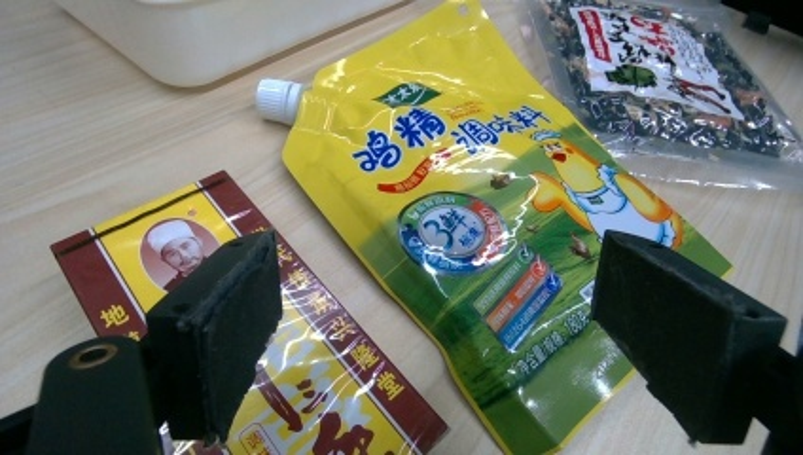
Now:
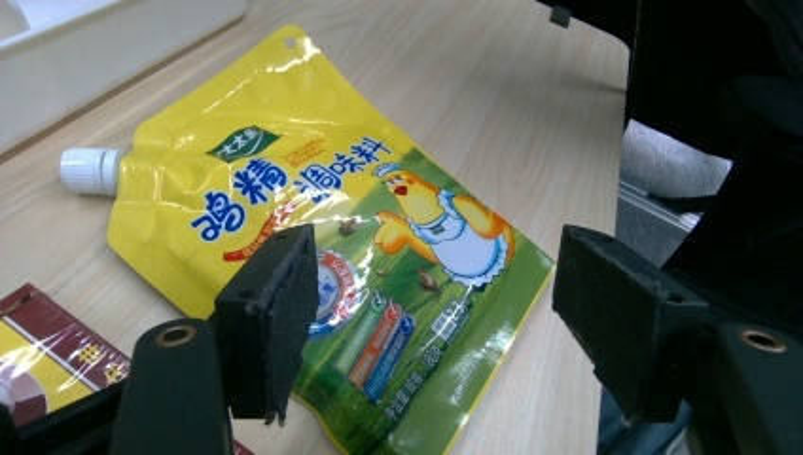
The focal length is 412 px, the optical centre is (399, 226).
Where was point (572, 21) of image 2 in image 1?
[772, 29]
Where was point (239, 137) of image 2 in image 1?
[403, 89]
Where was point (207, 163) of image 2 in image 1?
[373, 106]
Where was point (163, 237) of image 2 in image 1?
[328, 162]
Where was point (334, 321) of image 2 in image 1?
[477, 262]
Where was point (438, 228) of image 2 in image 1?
[596, 199]
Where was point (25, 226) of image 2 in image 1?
[222, 138]
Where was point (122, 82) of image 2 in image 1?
[310, 36]
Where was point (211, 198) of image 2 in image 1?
[372, 136]
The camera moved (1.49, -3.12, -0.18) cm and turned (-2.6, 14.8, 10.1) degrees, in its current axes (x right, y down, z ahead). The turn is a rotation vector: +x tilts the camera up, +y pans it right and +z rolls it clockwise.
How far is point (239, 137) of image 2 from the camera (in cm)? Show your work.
In image 1: (403, 89)
Lens distortion: small
With the camera's turn undone = (403, 89) rotated by (2.6, -14.8, -10.1) degrees = (266, 73)
Parallax in y = 73 - 137 = -64 px
Pixels from centre = 73 - 226 = -153 px
Depth = (focal length · move down - pixels from centre · move ahead) / parallax = (412 · (-3.12) - (-153) · (-0.18)) / (-64) = (-1285.44 - 27.54) / (-64) = -1312.98 / (-64) = 20.5 cm
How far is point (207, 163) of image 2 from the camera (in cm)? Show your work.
In image 1: (373, 106)
Lens distortion: small
With the camera's turn undone = (373, 106) rotated by (2.6, -14.8, -10.1) degrees = (237, 94)
Parallax in y = 94 - 163 = -69 px
Pixels from centre = 94 - 226 = -132 px
Depth = (focal length · move down - pixels from centre · move ahead) / parallax = (412 · (-3.12) - (-132) · (-0.18)) / (-69) = (-1285.44 - 23.76) / (-69) = -1309.2 / (-69) = 19.0 cm
